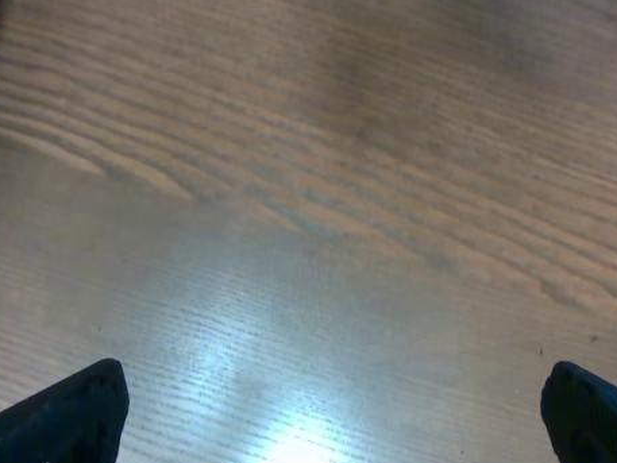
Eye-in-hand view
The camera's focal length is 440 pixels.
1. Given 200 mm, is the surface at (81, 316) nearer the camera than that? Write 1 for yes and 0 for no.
0
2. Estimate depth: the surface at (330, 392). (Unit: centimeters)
30.2 cm.
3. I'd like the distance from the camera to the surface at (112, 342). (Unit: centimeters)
30.6 cm.
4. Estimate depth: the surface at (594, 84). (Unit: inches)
11.1 in.
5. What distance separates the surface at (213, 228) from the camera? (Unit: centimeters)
29.8 cm.
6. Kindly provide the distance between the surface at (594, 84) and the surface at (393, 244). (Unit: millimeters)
173 mm.
